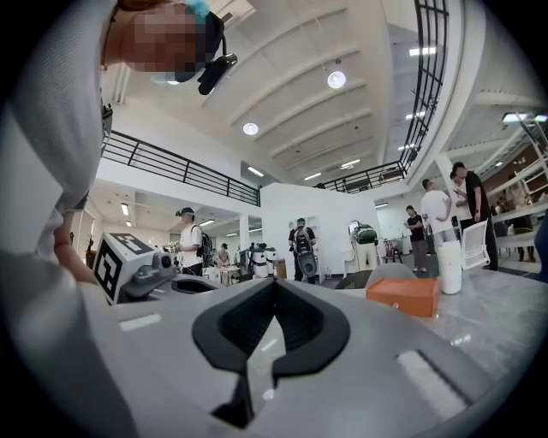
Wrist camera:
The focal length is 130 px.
From the look of it, the surface at (239, 108) is 4.06 metres from the camera.
From the look of it, the surface at (332, 193) is 3.67 metres from the camera.
From the look of it, the surface at (211, 108) is 3.78 metres from the camera.
